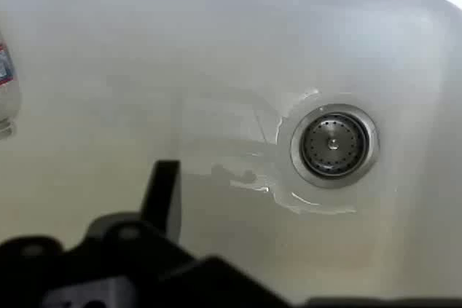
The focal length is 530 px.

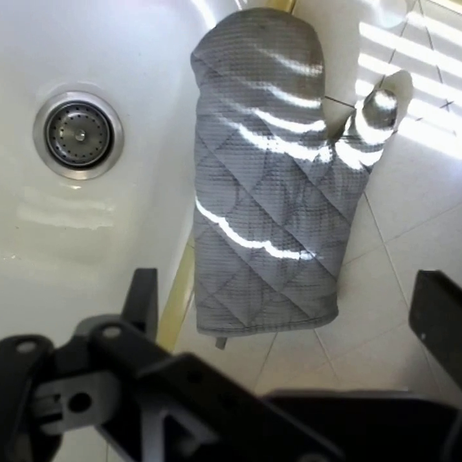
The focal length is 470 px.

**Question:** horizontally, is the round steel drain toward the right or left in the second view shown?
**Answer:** left

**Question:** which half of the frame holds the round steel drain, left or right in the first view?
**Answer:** right

